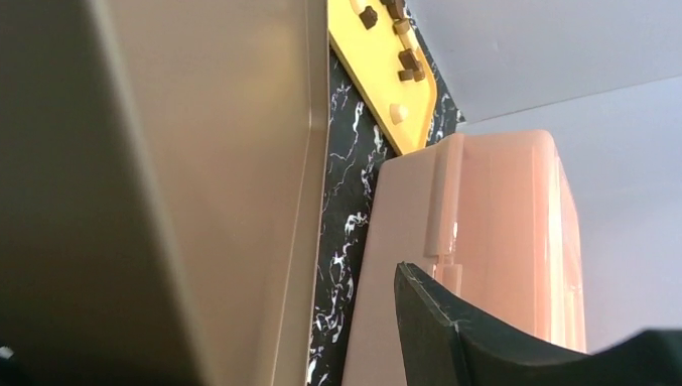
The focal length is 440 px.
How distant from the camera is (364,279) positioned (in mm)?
497

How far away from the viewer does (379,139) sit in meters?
0.607

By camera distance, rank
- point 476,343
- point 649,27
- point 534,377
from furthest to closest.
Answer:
point 649,27, point 476,343, point 534,377

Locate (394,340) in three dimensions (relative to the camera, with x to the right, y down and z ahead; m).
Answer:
(0.053, 0.148, 0.432)

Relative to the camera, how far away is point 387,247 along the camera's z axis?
0.500m

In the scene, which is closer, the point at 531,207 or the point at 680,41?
the point at 531,207

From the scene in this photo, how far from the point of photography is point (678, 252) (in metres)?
0.599

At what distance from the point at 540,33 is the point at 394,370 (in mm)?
627

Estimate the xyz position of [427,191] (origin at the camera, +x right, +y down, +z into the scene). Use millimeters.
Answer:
(99, -1, 505)

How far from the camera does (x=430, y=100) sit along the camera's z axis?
761mm

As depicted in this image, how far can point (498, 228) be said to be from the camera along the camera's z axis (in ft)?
1.439

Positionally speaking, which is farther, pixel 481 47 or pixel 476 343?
pixel 481 47

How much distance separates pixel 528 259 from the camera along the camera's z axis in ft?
1.342

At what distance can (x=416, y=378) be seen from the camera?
11.5 cm

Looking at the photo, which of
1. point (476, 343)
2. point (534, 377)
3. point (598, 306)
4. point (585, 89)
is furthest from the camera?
point (585, 89)

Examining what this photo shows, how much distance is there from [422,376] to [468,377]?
0.125 ft

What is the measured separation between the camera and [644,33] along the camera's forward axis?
2.358 ft

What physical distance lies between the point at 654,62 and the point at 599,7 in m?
0.151

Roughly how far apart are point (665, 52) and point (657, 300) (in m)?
0.420

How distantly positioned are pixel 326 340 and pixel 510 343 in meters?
0.394

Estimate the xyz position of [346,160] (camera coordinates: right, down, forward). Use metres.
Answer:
(0.006, -0.038, 0.526)

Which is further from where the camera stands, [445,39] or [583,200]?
[445,39]

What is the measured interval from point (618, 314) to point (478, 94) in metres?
0.480
